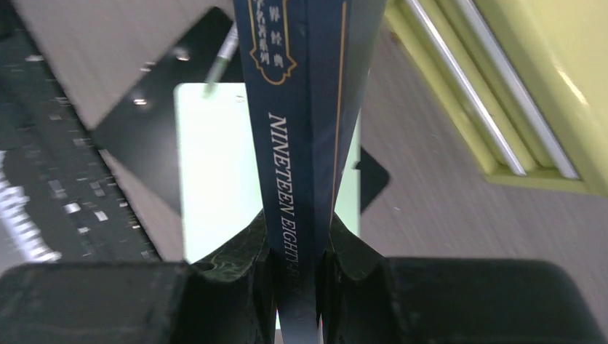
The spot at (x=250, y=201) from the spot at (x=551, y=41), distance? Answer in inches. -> approx 12.8in
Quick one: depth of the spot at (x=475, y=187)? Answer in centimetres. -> 42.2cm, roughly.
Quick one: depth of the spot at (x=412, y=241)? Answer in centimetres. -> Around 41.7cm.
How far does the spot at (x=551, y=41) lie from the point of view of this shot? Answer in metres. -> Around 0.231m.
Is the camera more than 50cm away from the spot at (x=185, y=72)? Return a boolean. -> False
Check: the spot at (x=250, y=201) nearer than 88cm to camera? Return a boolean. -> True
